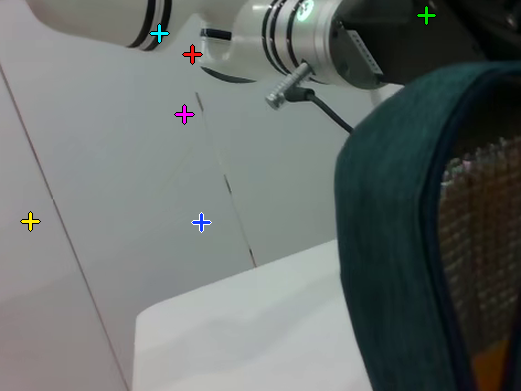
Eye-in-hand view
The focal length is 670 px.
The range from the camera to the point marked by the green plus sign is 0.3 m.
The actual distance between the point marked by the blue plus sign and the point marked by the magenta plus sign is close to 0.2 m.
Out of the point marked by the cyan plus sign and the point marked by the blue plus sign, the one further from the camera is the point marked by the blue plus sign.
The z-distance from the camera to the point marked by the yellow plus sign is 1.4 m.
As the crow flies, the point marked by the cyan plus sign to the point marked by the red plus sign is 0.9 m.
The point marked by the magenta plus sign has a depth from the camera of 1.4 m.
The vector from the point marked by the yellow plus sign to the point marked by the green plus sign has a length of 1.2 m.
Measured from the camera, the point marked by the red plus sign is 1.4 m away.
